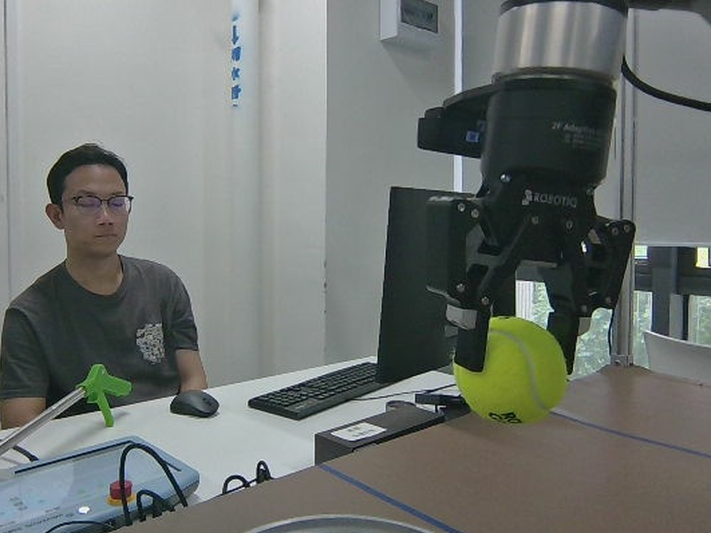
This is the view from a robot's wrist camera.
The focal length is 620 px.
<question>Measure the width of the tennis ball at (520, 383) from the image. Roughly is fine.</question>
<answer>Approximately 5 cm</answer>
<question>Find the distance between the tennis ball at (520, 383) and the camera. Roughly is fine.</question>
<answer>Approximately 36 cm</answer>
